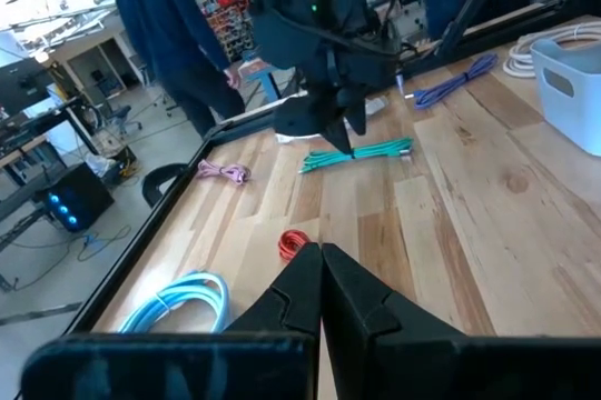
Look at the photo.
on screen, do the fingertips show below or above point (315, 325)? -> above
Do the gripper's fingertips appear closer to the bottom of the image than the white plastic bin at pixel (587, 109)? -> yes
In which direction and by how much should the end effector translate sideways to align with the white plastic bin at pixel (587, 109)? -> 0.240 metres to the right
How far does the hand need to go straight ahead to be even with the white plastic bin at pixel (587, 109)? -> 0.216 metres
